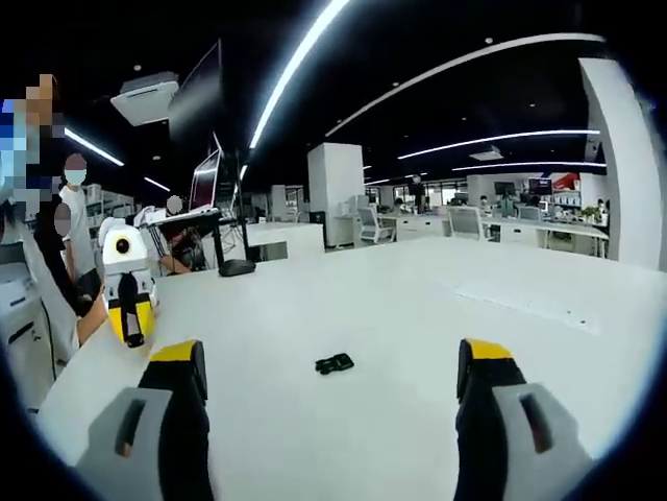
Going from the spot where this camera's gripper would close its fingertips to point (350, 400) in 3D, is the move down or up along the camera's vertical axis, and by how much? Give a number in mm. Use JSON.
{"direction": "down", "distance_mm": 59}

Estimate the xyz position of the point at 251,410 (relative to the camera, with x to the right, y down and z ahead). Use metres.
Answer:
(-0.061, 0.121, 0.125)

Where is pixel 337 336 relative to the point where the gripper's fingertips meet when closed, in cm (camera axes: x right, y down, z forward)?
(-0.6, 4.3, 10.8)

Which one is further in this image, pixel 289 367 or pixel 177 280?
pixel 177 280

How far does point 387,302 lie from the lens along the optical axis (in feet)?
1.037

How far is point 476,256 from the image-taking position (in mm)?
537

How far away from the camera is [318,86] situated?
2.578 metres

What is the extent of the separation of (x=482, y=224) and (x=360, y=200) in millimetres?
2661

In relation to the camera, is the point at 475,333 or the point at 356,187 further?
the point at 356,187

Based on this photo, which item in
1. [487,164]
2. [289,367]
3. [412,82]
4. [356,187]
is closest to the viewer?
[289,367]

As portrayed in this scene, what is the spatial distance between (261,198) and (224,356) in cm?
576.9

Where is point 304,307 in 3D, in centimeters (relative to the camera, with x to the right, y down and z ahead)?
(-4.1, 8.6, 31.8)

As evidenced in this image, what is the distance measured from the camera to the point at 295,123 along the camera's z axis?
3.861 metres

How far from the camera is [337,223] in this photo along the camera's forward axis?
5086 millimetres

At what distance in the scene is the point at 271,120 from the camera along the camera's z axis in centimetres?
363.9

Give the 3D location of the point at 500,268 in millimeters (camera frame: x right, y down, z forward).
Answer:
(389, 44, 399)

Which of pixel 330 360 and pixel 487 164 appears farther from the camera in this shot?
pixel 487 164

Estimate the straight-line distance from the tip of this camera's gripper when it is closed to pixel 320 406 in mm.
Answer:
65

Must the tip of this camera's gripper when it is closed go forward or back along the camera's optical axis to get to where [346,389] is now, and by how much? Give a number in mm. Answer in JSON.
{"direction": "forward", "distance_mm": 23}

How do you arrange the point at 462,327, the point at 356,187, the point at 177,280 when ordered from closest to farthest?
1. the point at 462,327
2. the point at 177,280
3. the point at 356,187

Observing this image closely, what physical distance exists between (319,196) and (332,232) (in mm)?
1030

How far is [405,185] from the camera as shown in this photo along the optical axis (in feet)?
16.312

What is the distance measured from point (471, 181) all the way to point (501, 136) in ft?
4.402

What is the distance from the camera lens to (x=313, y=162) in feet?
17.938

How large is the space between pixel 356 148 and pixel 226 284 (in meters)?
5.601

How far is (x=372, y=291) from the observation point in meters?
0.366

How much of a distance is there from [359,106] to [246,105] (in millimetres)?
1885
